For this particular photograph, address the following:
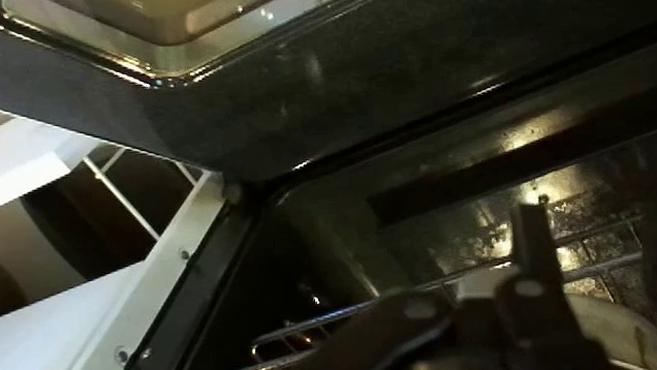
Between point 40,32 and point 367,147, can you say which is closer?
point 40,32

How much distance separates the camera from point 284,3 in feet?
1.67

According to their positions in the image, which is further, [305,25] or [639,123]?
[639,123]

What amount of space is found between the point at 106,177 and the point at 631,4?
54.6cm

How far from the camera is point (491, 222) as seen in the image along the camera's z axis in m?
0.74

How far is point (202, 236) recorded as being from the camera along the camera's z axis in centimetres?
79.4

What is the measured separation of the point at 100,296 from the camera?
746 mm

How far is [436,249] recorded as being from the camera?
0.78 metres

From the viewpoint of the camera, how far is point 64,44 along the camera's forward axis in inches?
19.75

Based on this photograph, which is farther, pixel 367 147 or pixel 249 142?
pixel 367 147

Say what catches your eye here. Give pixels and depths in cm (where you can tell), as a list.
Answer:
- black oven door [457, 12]: 50.7 cm
- pan [637, 343]

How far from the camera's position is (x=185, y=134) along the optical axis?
633 mm

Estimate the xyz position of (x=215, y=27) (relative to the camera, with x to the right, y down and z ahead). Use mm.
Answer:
(-76, -109, 541)

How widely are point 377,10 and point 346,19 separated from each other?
21 millimetres

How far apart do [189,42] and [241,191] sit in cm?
29.4

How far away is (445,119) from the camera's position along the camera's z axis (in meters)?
0.69

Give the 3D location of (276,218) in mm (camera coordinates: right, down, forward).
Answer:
(-50, 33, 786)

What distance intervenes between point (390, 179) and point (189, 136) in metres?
0.20
